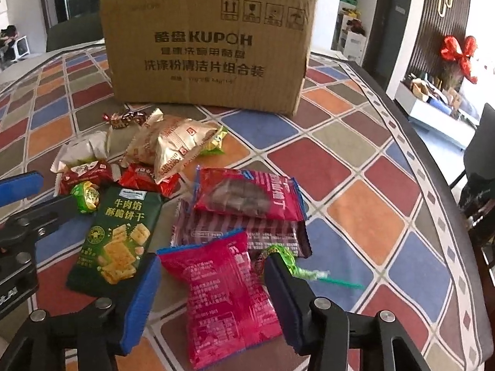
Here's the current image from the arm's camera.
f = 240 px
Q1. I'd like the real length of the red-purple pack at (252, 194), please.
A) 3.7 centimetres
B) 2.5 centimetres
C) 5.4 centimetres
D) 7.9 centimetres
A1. D)

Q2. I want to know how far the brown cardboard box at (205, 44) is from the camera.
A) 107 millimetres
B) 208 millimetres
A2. B)

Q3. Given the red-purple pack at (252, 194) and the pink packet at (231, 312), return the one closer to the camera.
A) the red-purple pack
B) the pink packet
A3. B)

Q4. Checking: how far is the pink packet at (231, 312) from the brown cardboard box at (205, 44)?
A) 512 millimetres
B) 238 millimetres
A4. B)

